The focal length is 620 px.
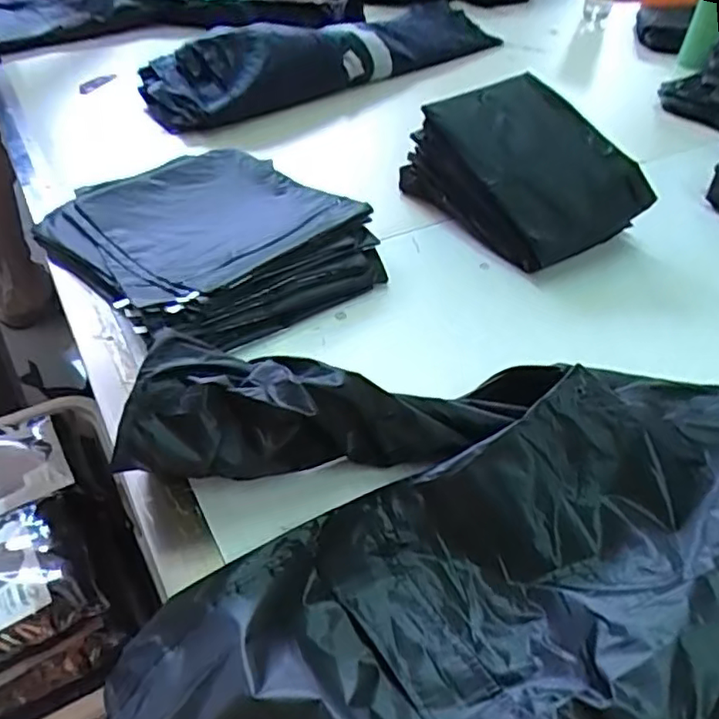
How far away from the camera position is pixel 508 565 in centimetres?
50.4

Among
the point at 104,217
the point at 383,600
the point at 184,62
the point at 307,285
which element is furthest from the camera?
the point at 184,62

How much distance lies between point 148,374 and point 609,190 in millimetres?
621

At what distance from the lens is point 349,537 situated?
0.511 meters

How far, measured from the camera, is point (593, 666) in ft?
1.358

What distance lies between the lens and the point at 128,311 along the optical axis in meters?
0.678

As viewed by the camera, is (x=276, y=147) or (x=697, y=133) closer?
(x=276, y=147)

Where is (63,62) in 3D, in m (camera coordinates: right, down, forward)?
(-0.608, -0.611, 1.268)

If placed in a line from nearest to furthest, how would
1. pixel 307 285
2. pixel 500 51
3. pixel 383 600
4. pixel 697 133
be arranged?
pixel 383 600
pixel 307 285
pixel 697 133
pixel 500 51

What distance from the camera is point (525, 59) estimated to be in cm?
143.5

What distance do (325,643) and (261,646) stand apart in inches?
2.21

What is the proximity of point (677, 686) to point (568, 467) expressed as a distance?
0.179 metres

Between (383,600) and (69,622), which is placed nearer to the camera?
(383,600)

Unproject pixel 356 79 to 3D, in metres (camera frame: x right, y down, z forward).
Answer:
(-0.005, -0.561, 1.236)

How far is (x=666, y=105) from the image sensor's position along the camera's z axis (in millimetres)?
1218

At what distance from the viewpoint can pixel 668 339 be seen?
764mm

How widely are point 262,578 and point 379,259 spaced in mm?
438

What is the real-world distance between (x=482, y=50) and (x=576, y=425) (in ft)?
3.979

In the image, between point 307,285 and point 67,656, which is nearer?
point 307,285

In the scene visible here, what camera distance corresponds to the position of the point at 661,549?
0.483 m

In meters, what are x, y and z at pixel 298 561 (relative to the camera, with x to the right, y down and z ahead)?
(-0.049, 0.164, 0.501)

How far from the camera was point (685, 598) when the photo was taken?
424mm

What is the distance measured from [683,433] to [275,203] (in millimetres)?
594
